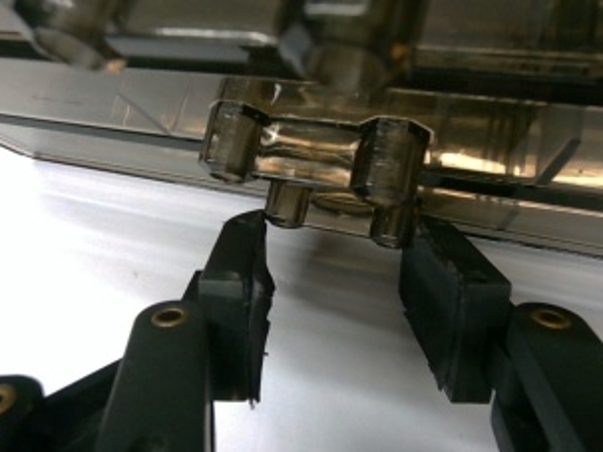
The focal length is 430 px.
[request] Work out which of the spot at x=229, y=307 and the spot at x=34, y=176 is closer to the camera.
[reply] The spot at x=229, y=307
[request] how far away is the spot at x=269, y=317 from the camera in this shot
[reply] 0.119 metres
[request] Is the spot at x=552, y=247 more in the foreground than the spot at x=492, y=371? Reply YES or NO.
[reply] NO
[request] What's the z-distance of the spot at x=4, y=279 from the camera?
[reply] 0.148 metres
